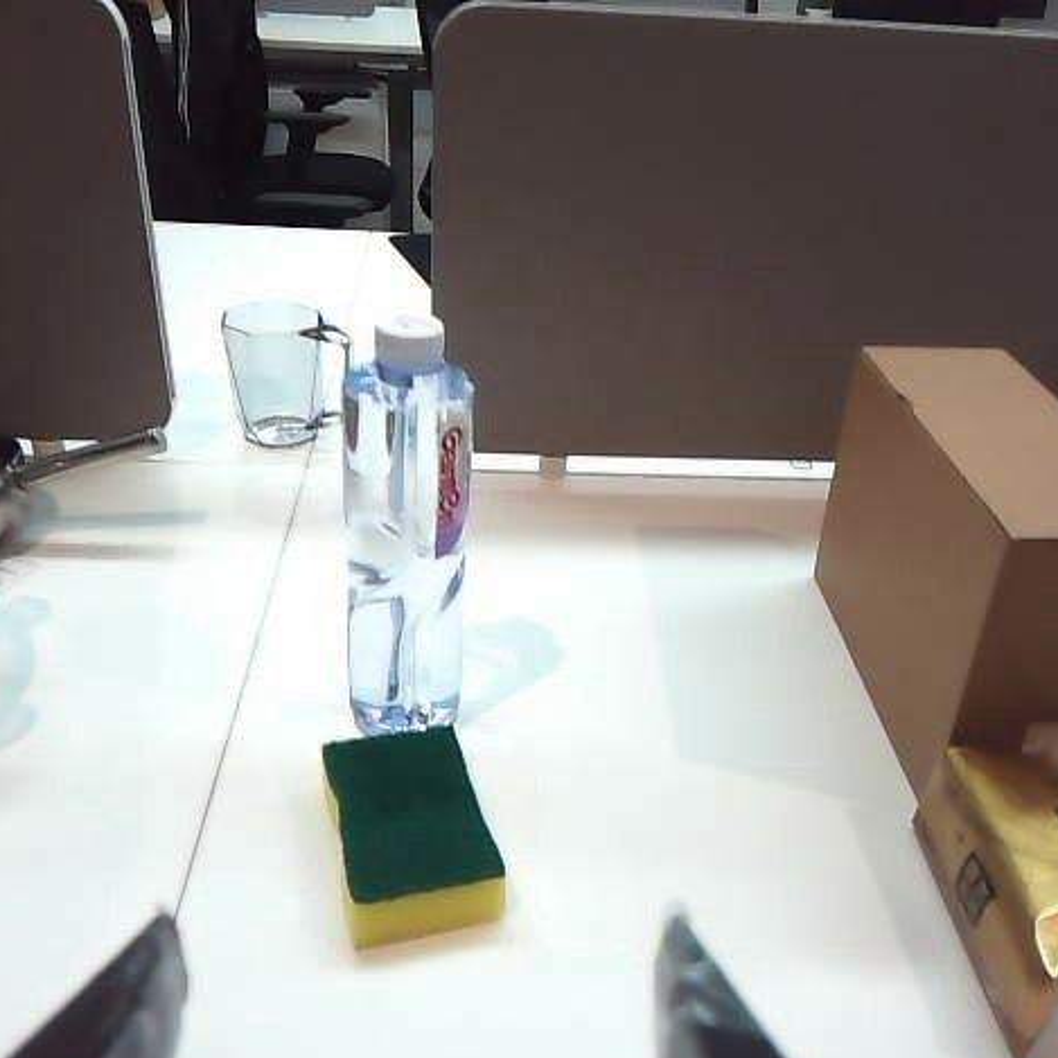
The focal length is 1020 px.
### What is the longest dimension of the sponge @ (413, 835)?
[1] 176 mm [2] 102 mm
[2]

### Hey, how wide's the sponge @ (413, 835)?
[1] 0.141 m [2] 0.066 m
[2]

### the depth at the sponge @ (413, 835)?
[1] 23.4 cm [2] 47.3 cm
[2]

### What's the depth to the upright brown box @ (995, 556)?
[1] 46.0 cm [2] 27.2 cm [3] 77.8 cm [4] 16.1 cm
[1]

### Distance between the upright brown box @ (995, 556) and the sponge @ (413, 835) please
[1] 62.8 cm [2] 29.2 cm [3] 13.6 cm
[2]

